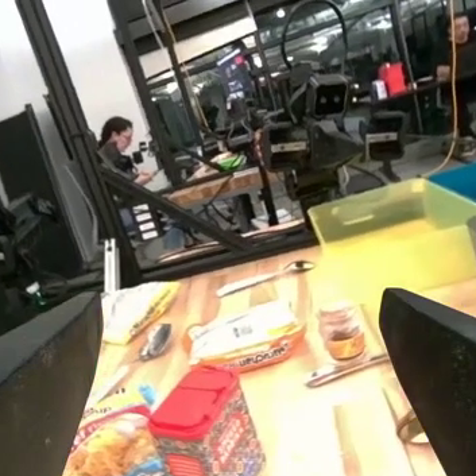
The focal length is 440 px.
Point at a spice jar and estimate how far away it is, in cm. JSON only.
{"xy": [340, 328], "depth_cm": 40.8}
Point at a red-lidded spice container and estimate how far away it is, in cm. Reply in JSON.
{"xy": [202, 429], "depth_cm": 27.8}
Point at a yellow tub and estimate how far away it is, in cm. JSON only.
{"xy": [391, 231], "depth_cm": 69.6}
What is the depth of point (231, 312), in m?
0.611
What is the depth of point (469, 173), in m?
0.677
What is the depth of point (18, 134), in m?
3.505
